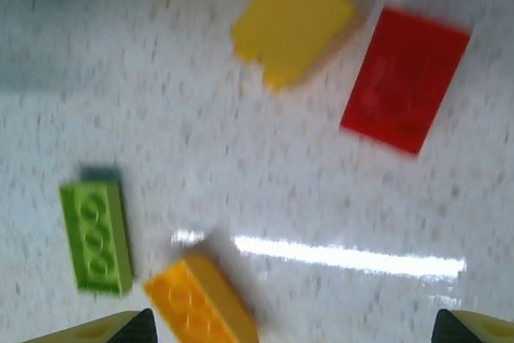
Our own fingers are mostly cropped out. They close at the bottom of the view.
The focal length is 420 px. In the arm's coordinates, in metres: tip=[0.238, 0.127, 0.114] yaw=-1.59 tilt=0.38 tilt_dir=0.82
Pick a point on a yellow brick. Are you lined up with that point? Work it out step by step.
Yellow brick: pixel (291, 17)
Where the gripper would land: (358, 204)
Error right in the picture: about -0.020 m
Error up in the picture: about 0.077 m
Picture right, in the arm's axes = (cos(yaw), sin(yaw)) = (cos(-1.59), sin(-1.59)) = (-0.019, -1.000)
Picture up, in the arm's axes = (-sin(yaw), cos(yaw)) = (1.000, -0.019)
Move = error right * picture right + error up * picture up = -0.020 * (-0.019, -1.000) + 0.077 * (1.000, -0.019) = (0.077, 0.019) m
Goal = tip + move = (0.238, 0.127) + (0.077, 0.019) = (0.315, 0.146) m
Length of the move = sqrt(0.077^2 + 0.019^2) = 0.079 m
Lined up (within 0.02 m)? 0.079 >= 0.02, so no
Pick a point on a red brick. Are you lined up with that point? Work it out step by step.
Red brick: pixel (404, 76)
Where the gripper would land: (358, 204)
Error right in the picture: about 0.019 m
Error up in the picture: about 0.055 m
Picture right, in the arm's axes = (cos(yaw), sin(yaw)) = (cos(-1.59), sin(-1.59)) = (-0.019, -1.000)
Picture up, in the arm's axes = (-sin(yaw), cos(yaw)) = (1.000, -0.019)
Move = error right * picture right + error up * picture up = 0.019 * (-0.019, -1.000) + 0.055 * (1.000, -0.019) = (0.055, -0.020) m
Goal = tip + move = (0.238, 0.127) + (0.055, -0.020) = (0.293, 0.107) m
Length of the move = sqrt(0.055^2 + (-0.020)^2) = 0.059 m
Lined up (within 0.02 m)? 0.059 >= 0.02, so no
